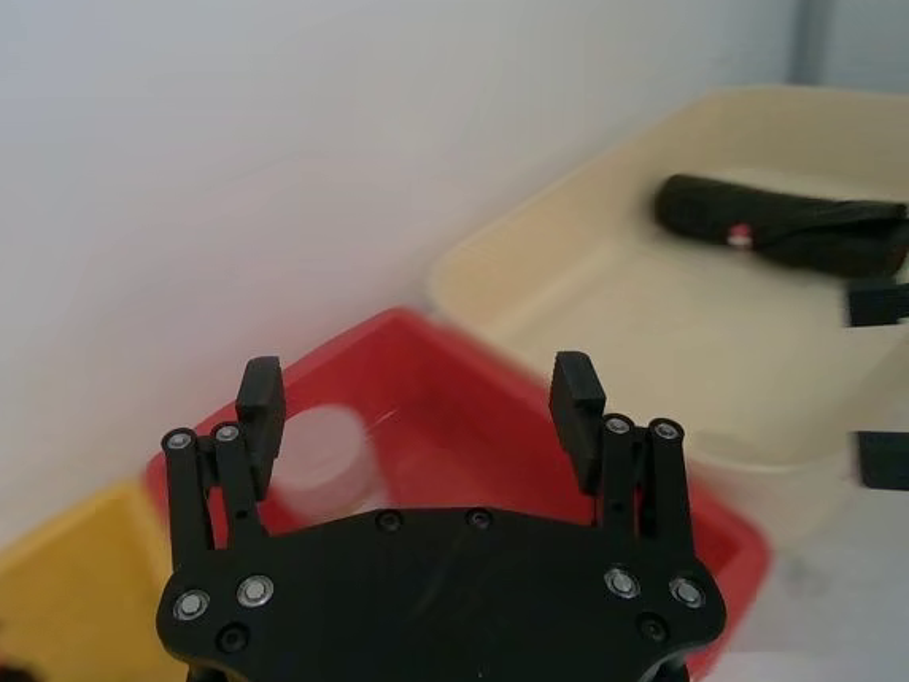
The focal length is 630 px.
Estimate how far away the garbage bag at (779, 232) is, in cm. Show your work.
Physical size ≈ 5.4 cm
Edges: (775, 265), (785, 194)
Apparent size = √((785 - 775)² + (265 - 194)²) = 72 px
Distance from the camera = focal length · physical size / apparent size = 630 · 5.4 / 72 = 47.2 cm
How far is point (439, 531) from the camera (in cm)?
11.5
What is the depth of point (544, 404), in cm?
30.6
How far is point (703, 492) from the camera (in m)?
0.254
